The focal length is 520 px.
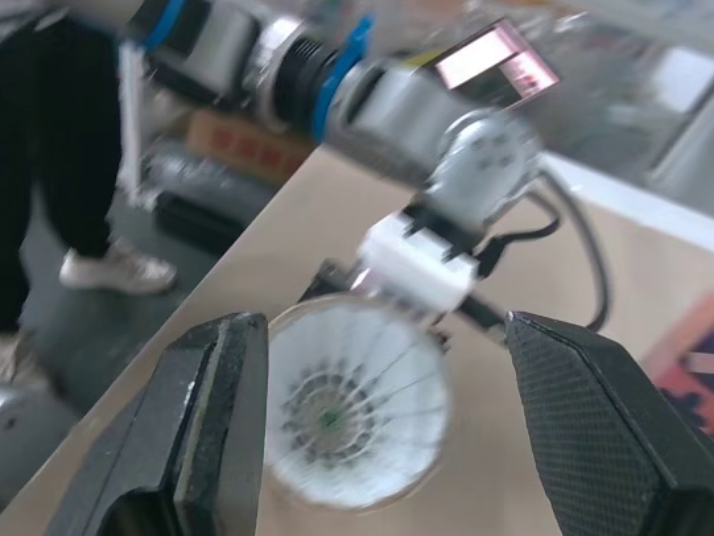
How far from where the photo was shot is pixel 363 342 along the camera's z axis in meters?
0.228

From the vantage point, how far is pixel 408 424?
0.222 m

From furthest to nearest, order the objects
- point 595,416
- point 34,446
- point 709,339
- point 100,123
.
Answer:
point 100,123 > point 34,446 > point 709,339 > point 595,416

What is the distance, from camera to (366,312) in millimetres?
226

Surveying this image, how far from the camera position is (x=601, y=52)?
39.33 inches

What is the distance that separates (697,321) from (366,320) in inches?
7.82

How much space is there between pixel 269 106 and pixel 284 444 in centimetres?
19.4

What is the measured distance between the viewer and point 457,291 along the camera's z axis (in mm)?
242

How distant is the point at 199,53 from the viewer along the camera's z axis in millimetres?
293

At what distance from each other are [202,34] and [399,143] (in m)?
0.128

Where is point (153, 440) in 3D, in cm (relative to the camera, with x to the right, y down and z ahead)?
(-2.4, 2.0, 6.0)

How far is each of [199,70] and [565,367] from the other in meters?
0.279

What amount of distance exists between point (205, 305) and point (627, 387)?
30.2 cm

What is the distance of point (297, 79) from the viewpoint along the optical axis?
0.974ft

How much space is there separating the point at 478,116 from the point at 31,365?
3.466 ft

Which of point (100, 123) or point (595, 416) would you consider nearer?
point (595, 416)

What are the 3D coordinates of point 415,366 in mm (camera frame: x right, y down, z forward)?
(25, 43, 225)

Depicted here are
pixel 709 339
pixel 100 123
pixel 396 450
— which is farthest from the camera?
pixel 100 123

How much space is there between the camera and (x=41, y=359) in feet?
3.407

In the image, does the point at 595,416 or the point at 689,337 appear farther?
the point at 689,337

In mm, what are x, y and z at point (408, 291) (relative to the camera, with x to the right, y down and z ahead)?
(24, 11, 247)

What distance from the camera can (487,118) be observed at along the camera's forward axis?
0.262 metres
